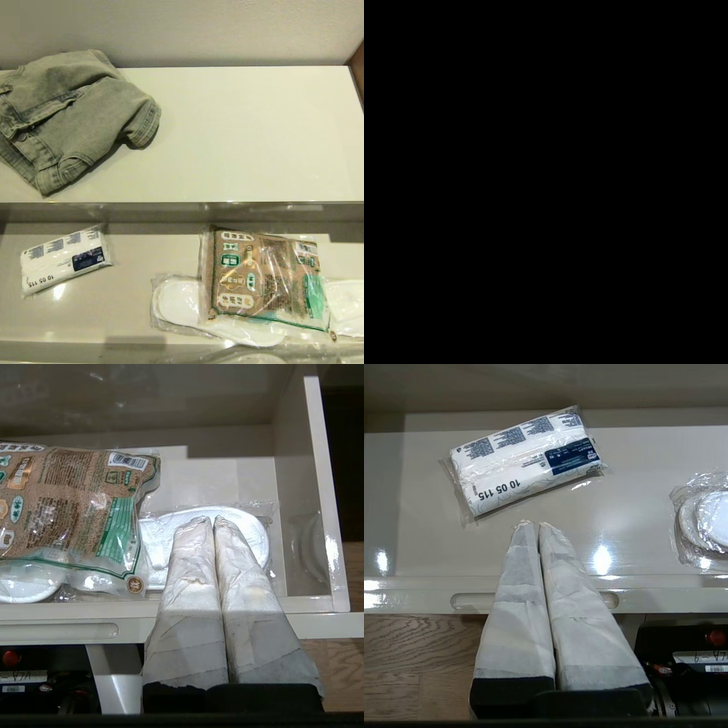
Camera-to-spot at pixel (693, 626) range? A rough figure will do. 608 mm
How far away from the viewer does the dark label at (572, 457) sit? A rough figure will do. 447 mm
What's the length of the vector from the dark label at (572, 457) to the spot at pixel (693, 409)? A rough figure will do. 214 mm
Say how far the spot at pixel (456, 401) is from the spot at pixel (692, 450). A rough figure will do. 347 mm
